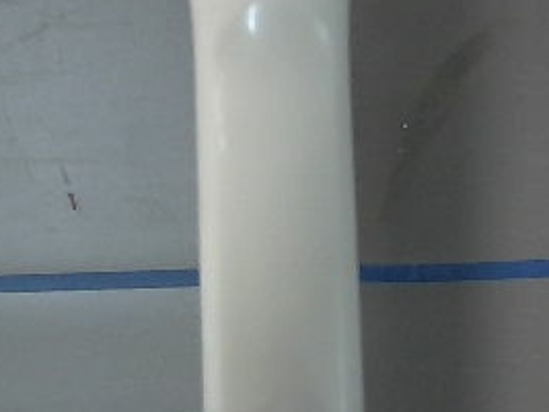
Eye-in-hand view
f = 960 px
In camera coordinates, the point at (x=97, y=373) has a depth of 512 millimeters.
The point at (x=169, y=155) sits 472 millimeters from the camera.
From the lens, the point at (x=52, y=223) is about 481 millimeters away.
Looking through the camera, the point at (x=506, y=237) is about 499 millimeters away.
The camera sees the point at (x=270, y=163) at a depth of 131 millimeters.
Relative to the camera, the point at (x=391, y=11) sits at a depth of 452 millimeters.
